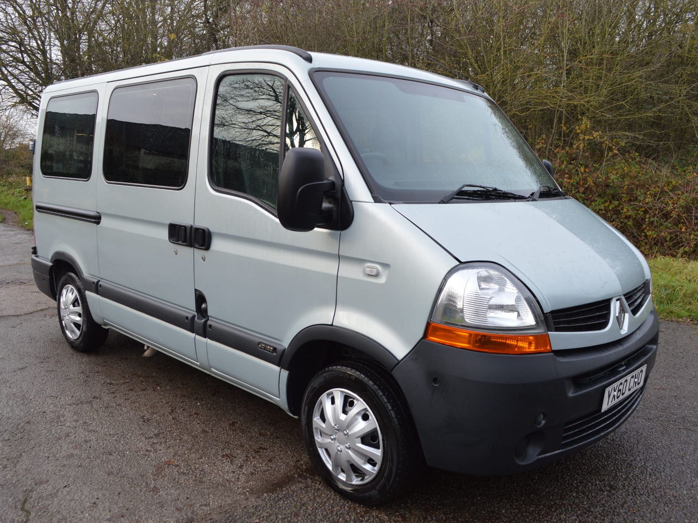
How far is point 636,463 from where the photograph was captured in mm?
3192

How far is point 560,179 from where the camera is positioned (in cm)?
969

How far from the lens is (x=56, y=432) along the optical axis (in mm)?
3495

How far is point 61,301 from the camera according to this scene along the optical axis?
499 cm

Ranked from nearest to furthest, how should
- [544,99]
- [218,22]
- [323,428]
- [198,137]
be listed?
[323,428] < [198,137] < [544,99] < [218,22]

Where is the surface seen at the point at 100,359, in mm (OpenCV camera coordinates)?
(-2054, 810, 4796)

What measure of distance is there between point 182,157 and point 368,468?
2074 mm

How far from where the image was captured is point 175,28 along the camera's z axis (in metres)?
15.4

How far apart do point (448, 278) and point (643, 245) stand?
7.40m

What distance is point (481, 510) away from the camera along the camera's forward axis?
2756mm

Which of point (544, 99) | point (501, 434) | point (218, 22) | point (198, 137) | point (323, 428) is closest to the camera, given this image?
point (501, 434)

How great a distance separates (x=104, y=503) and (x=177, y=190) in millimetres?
1744

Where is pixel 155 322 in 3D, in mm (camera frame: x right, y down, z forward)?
(-1259, 400, 3780)

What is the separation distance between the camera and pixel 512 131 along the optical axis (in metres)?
3.77

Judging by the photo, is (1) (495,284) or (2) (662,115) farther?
(2) (662,115)

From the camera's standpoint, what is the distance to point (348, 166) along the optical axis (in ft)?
8.66

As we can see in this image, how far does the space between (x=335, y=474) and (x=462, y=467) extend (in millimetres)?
703

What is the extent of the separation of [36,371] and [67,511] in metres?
2.13

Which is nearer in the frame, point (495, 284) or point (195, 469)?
point (495, 284)

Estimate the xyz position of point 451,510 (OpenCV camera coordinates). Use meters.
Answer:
(0.48, 1.17, 2.75)

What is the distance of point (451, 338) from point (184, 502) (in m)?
1.54

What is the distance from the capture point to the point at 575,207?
10.7 ft

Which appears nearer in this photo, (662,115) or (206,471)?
(206,471)
